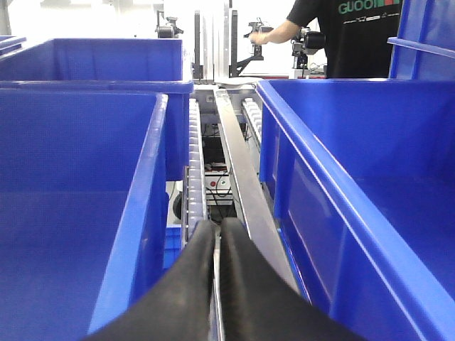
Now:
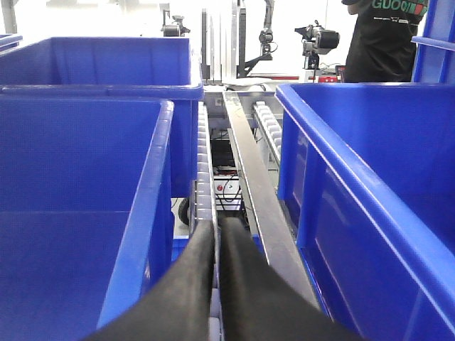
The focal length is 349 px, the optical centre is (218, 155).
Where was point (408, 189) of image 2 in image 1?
[374, 172]
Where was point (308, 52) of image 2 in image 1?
[297, 53]
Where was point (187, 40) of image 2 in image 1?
[180, 41]
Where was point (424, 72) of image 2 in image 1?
[399, 70]
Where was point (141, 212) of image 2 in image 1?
[143, 171]
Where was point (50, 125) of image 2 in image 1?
[60, 115]
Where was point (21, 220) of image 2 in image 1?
[34, 199]
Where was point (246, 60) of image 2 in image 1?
[238, 60]
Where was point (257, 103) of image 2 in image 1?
[246, 100]
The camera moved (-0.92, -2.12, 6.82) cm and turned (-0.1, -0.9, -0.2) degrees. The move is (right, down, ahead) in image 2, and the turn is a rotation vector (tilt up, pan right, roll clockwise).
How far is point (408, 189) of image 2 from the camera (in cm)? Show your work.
Match in image 1: (374, 172)
Lens distortion: small
Without the rotation = (374, 172) rotated by (0.1, 0.9, 0.2) degrees = (381, 172)
Parallax in x = 381 - 408 = -27 px
Pixels from centre = 381 - 218 = 163 px
Depth = (focal length · move right - pixels from centre · move ahead) / parallax = (349 · (-0.92) - 163 · 6.82) / (-27) = (-321.08 - 1111.66) / (-27) = -1432.74 / (-27) = 53.1 cm
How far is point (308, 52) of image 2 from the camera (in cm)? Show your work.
Match in image 1: (297, 53)
Lens distortion: small
Without the rotation = (297, 53) rotated by (0.1, 0.9, 0.2) degrees = (303, 52)
Parallax in x = 303 - 308 = -5 px, too small to triangulate
Depth ≈ 186.9 cm
